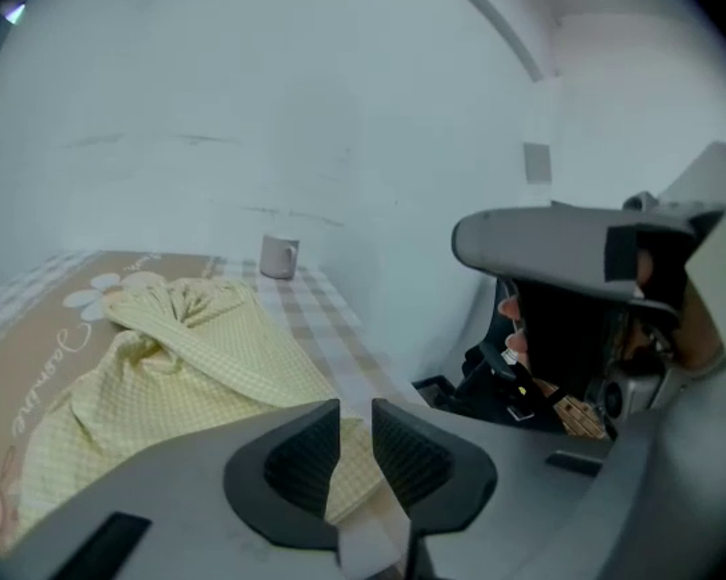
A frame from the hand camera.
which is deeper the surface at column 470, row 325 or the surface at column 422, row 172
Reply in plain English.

Comparing the surface at column 422, row 172 and the surface at column 470, row 325, the more distant object is the surface at column 470, row 325.

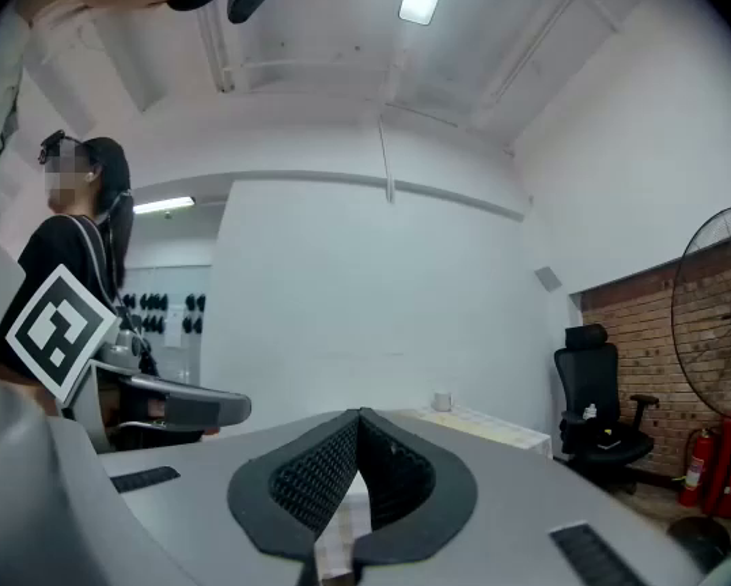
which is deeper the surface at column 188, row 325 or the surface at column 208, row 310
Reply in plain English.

Comparing the surface at column 208, row 310 and the surface at column 188, row 325, the more distant object is the surface at column 188, row 325.

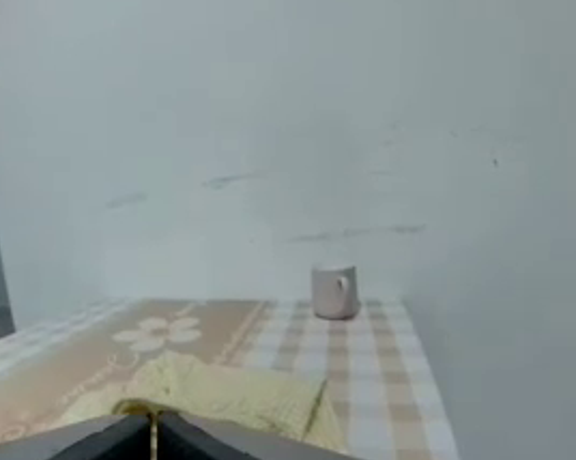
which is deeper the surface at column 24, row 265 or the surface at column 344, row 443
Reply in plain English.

Comparing the surface at column 344, row 443 and the surface at column 24, row 265, the more distant object is the surface at column 24, row 265.

